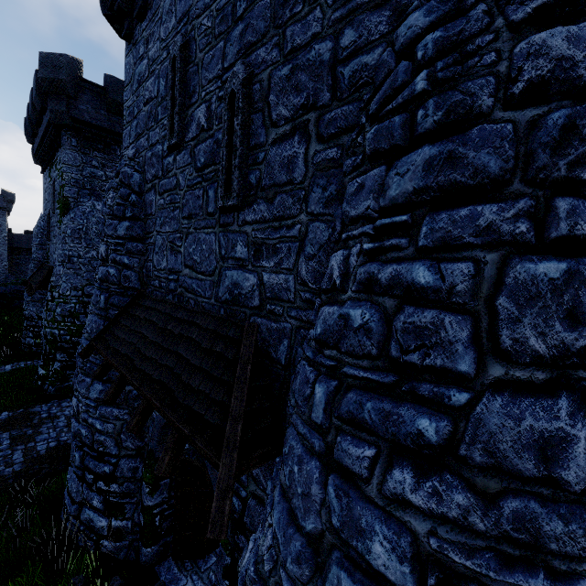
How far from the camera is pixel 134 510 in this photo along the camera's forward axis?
287 inches

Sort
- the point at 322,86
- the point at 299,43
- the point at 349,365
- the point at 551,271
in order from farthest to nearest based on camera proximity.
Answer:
the point at 299,43 > the point at 322,86 > the point at 349,365 > the point at 551,271

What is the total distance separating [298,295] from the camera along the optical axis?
3.60 metres

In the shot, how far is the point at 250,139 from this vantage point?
4.24 m

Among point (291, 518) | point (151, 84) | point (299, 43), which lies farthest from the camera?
point (151, 84)

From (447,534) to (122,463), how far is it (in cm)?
800

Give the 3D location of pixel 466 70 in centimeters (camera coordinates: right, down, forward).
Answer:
(120, -154, 203)

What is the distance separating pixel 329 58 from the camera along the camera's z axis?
10.6 ft

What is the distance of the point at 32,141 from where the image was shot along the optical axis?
2150 centimetres

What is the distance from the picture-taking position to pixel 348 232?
2.88 m

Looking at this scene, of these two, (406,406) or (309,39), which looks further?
(309,39)

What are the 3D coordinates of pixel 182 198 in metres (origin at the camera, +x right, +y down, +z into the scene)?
(-2.18, -1.87, 5.78)

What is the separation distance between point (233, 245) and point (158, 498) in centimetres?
644

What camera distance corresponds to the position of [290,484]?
2.79 meters

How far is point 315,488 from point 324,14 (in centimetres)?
482

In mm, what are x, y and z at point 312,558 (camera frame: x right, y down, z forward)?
(161, 2168, 2396)

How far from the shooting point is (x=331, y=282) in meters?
3.00

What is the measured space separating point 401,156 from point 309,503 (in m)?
3.02

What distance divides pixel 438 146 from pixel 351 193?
2.90ft

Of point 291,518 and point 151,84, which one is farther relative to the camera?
point 151,84

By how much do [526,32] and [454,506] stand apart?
2.98 meters

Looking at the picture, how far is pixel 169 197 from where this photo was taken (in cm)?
620

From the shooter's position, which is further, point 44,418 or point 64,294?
point 64,294
